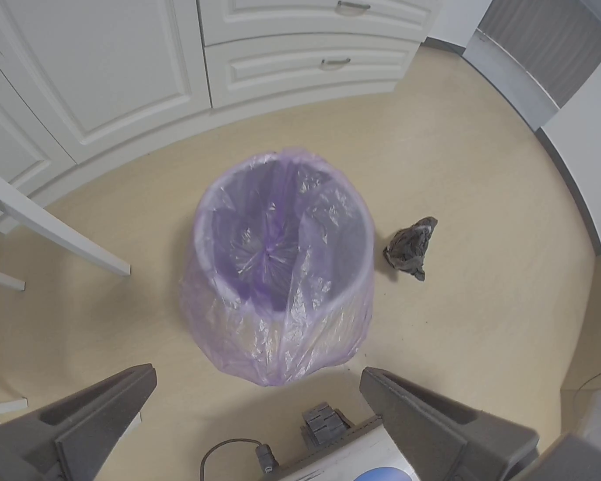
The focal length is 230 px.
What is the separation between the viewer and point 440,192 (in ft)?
2.365

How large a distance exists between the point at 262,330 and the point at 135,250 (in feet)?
1.438

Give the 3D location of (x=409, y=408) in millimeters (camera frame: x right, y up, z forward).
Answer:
(38, -52, 60)

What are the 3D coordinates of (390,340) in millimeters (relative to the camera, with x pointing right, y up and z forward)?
(219, -228, 499)

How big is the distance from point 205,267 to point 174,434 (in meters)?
0.408

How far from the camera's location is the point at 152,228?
0.479 meters

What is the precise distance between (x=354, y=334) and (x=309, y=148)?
56.9cm

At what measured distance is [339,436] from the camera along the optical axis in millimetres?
257

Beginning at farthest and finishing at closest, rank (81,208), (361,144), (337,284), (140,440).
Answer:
1. (361,144)
2. (81,208)
3. (140,440)
4. (337,284)

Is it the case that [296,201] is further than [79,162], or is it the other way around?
[79,162]

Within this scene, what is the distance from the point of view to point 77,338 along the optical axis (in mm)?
334

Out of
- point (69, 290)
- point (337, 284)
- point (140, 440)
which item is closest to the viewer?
point (337, 284)

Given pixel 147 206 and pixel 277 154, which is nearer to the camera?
pixel 277 154

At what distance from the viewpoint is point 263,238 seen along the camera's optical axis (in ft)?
1.130

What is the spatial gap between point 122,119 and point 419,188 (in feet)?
2.834

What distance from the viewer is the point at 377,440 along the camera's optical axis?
8.70 inches

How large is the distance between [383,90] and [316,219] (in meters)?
0.899

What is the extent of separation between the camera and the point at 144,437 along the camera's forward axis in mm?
298

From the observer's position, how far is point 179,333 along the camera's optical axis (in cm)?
40.6

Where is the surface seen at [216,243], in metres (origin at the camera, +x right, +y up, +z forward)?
(-0.105, -0.003, 0.269)

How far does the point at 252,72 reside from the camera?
520mm

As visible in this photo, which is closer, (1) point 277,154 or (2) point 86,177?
(1) point 277,154

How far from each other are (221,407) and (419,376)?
0.472m
